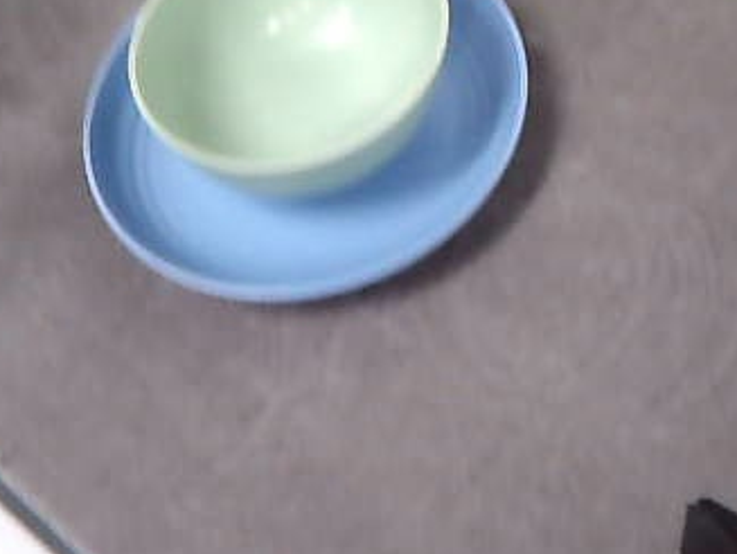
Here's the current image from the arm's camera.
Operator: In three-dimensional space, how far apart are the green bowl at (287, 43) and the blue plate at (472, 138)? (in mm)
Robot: Around 101 millimeters
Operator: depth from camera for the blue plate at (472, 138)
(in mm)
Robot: Around 442 millimeters
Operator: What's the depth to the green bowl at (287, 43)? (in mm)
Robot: Around 474 millimeters
